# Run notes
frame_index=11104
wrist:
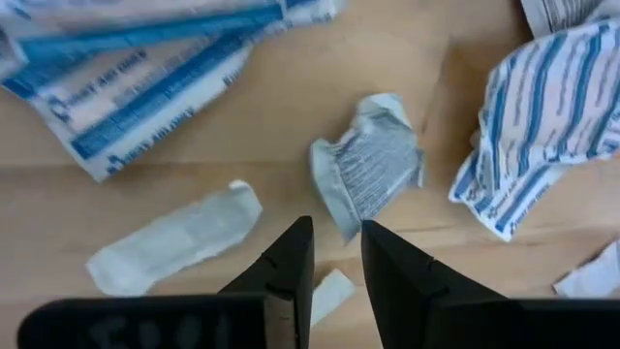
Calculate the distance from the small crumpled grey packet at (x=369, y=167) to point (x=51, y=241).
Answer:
104 millimeters
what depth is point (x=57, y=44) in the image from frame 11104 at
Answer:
70 millimeters
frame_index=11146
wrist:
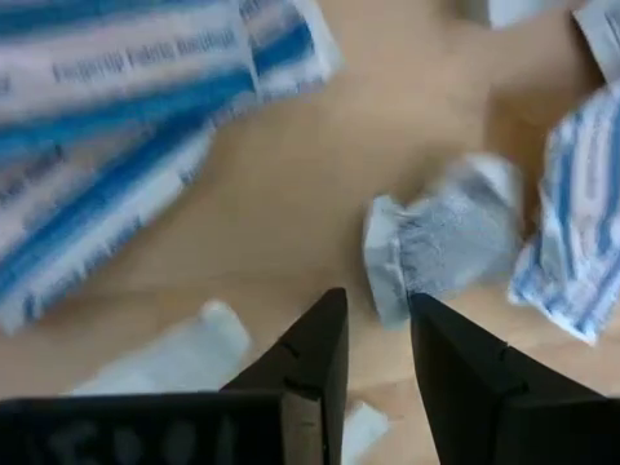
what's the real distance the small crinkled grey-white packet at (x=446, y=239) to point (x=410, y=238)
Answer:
10 millimeters
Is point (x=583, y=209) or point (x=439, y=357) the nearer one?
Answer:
Point (x=439, y=357)
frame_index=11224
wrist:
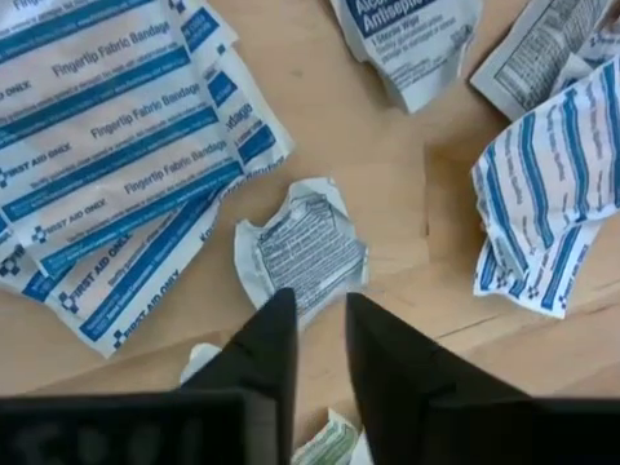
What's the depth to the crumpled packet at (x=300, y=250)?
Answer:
128 millimeters
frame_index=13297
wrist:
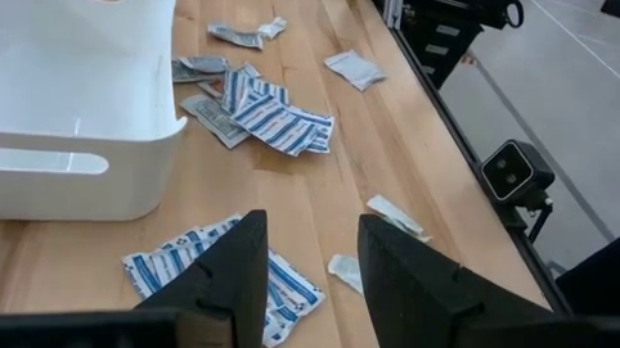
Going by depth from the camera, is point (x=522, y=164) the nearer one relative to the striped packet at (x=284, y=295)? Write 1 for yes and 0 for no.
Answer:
0
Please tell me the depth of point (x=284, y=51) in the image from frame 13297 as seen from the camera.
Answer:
464 millimeters
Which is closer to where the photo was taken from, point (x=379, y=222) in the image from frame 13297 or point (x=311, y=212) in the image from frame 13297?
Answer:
Point (x=379, y=222) in the image from frame 13297
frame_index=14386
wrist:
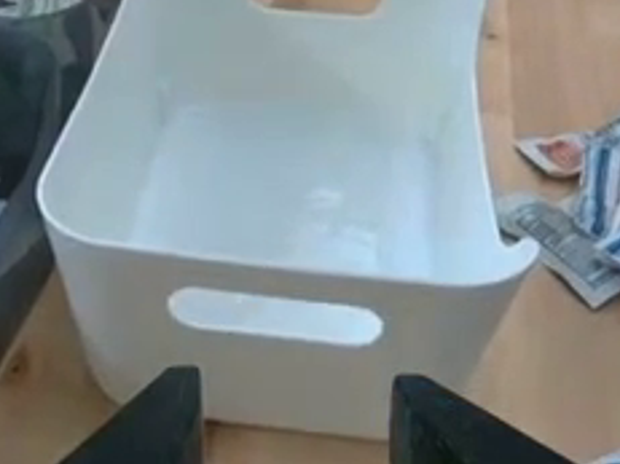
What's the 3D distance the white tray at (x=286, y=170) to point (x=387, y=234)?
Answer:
55 millimeters
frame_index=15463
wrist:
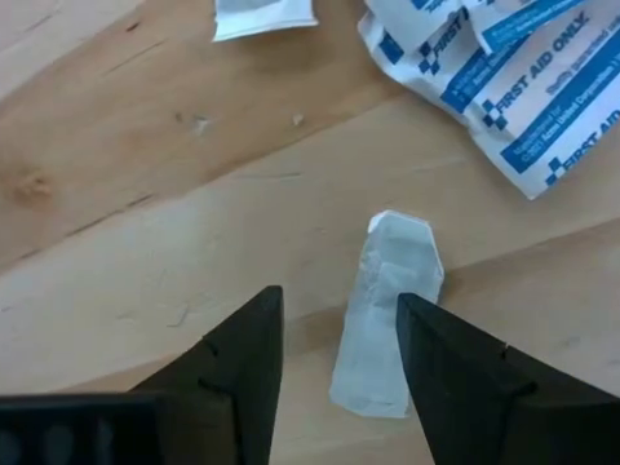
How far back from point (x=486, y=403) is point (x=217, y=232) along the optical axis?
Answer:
48 millimeters
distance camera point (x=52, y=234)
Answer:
123 millimeters
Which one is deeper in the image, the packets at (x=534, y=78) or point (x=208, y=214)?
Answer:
Point (x=208, y=214)
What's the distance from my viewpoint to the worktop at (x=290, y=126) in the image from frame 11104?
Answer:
101 millimeters
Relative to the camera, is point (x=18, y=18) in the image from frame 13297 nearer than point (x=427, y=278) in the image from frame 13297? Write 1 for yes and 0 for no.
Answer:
0
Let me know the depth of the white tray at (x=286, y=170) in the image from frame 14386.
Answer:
378 millimeters
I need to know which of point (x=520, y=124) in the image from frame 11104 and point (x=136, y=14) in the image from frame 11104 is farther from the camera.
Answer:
Point (x=520, y=124) in the image from frame 11104
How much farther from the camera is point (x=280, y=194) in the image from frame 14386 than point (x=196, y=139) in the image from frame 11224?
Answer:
260 millimeters
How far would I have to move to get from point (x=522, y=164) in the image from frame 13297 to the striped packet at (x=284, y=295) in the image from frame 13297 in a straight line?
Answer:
247 millimeters
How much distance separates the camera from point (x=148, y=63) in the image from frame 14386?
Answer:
355 millimeters
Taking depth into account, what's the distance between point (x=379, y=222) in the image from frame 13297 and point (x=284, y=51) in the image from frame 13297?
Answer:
395 millimeters
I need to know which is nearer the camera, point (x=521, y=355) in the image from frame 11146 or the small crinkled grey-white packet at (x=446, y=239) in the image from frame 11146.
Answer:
Point (x=521, y=355) in the image from frame 11146
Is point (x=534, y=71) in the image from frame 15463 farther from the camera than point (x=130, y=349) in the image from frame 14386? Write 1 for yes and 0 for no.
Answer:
0
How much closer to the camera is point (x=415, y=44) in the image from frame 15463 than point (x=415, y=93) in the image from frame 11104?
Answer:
26 millimeters
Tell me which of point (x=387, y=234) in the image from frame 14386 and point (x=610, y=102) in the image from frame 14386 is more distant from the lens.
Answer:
Point (x=610, y=102) in the image from frame 14386
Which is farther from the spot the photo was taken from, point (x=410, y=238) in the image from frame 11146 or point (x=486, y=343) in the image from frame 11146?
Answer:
Point (x=410, y=238) in the image from frame 11146
